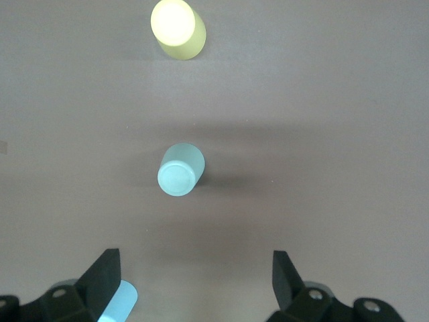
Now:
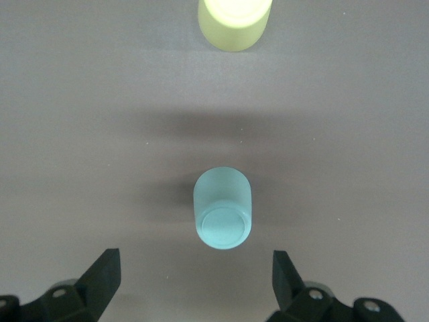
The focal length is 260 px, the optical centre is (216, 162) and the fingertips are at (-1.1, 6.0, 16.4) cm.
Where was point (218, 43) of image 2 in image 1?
[171, 54]
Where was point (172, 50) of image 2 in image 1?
[141, 60]
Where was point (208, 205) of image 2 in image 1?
[165, 165]
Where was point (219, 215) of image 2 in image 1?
[173, 171]
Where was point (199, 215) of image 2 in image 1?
[160, 172]
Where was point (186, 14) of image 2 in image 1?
[150, 35]
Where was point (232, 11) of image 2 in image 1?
[169, 36]
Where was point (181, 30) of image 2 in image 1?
[147, 46]
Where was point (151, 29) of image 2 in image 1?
[126, 46]
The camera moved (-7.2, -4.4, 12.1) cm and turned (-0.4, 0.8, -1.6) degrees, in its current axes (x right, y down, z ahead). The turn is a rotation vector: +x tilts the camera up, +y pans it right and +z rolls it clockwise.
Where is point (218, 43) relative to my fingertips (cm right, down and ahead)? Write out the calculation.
Same point in image 1: (171, 54)
Lens distortion: small
With the camera's turn undone = (171, 54) rotated by (0.4, -0.8, 1.6) degrees = (170, 50)
Parallax in x = 170 - 218 = -48 px
Pixels from centre = 170 - 216 = -46 px
Depth = (focal length * move right - pixels from centre * move ahead) / parallax = (260 * (-7.2) - (-46) * 12.1) / (-48) = (-1872 - (-556.6)) / (-48) = -1315.4 / (-48) = 27.4 cm
Right of the camera = (x - centre x) * depth / focal length = (218 - 216) * 27.4 / 260 = 0.2 cm
Down from the camera = (y - centre y) * depth / focal length = (43 - 162) * 27.4 / 260 = -12.5 cm
From the fingertips = (right, down, depth) - fingertips = (0.2, -12.5, 27.4) - (-1.1, 6.0, 16.4) = (1.3, -18.5, 11.0) cm
If I closed now, would that point be between the fingertips? no
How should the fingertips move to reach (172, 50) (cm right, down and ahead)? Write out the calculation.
Same point in image 1: (141, 60)
Lens distortion: small
With the camera's turn undone = (141, 60) rotated by (0.4, -0.8, 1.6) degrees = (140, 55)
Parallax in x = 140 - 172 = -32 px
Pixels from centre = 140 - 216 = -76 px
Depth = (focal length * move right - pixels from centre * move ahead) / parallax = (260 * (-7.2) - (-76) * 12.1) / (-32) = (-1872 - (-919.6)) / (-32) = -952.4 / (-32) = 29.8 cm
Right of the camera = (x - centre x) * depth / focal length = (172 - 216) * 29.8 / 260 = -5.0 cm
Down from the camera = (y - centre y) * depth / focal length = (50 - 162) * 29.8 / 260 = -12.8 cm
From the fingertips = (right, down, depth) - fingertips = (-5.0, -12.8, 29.8) - (-1.1, 6.0, 16.4) = (-3.9, -18.8, 13.4) cm
If I closed now, would that point be between the fingertips? no
